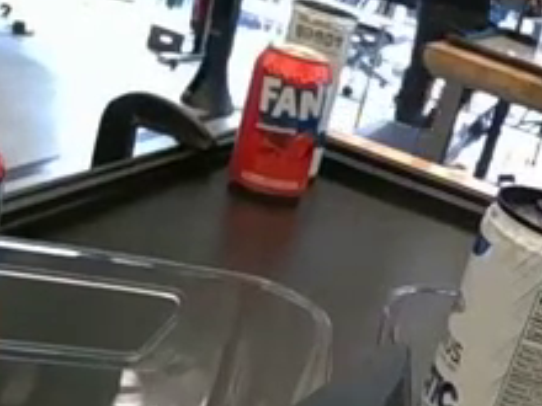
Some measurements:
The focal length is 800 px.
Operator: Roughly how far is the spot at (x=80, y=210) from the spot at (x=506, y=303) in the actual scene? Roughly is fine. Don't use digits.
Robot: forty-two centimetres
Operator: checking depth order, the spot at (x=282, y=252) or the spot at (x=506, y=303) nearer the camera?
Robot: the spot at (x=506, y=303)
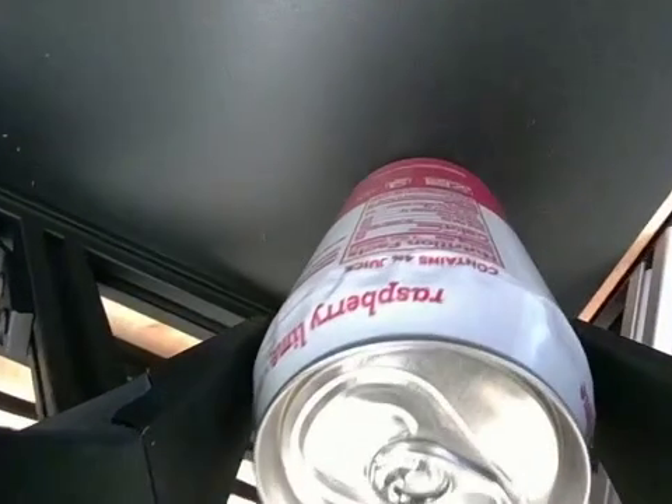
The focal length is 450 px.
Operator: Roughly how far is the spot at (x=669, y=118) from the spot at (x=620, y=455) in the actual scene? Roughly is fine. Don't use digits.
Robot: fifteen centimetres
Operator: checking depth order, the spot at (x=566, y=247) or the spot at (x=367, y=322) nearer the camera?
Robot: the spot at (x=367, y=322)
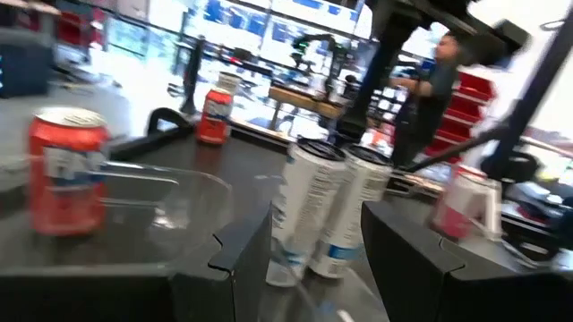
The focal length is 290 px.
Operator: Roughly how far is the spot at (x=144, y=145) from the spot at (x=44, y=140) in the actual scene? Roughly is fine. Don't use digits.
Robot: thirty-two centimetres
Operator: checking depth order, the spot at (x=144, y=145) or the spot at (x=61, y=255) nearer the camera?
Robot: the spot at (x=61, y=255)
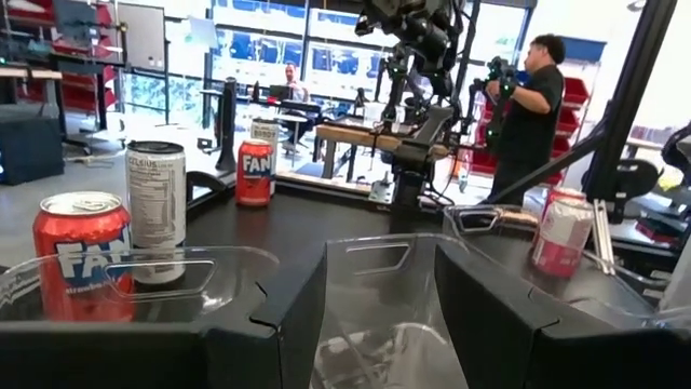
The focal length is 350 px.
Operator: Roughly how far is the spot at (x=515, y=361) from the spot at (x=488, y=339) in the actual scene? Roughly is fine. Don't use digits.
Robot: one centimetre
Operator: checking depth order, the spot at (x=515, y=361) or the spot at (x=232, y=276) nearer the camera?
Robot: the spot at (x=515, y=361)
